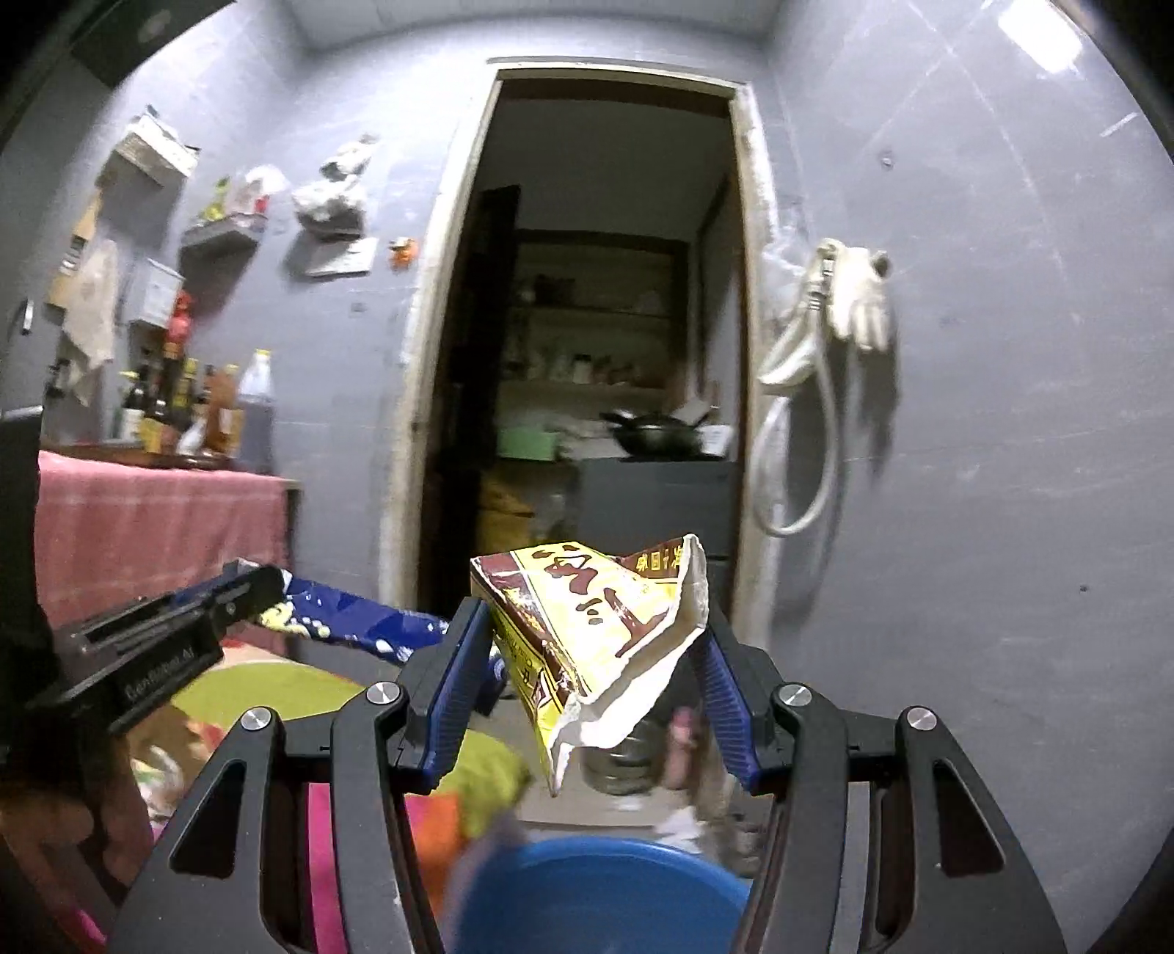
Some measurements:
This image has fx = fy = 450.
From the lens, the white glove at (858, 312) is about 54.5 cm away.
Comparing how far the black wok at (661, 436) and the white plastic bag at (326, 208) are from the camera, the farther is the black wok.
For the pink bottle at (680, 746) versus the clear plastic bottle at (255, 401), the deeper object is the pink bottle.
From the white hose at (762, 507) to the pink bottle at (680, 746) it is 65.9 cm.
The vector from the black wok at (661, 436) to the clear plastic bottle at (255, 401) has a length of 111.2 cm.
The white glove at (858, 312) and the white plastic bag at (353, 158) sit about 108.9 cm from each other.
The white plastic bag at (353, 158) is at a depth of 73.6 cm.
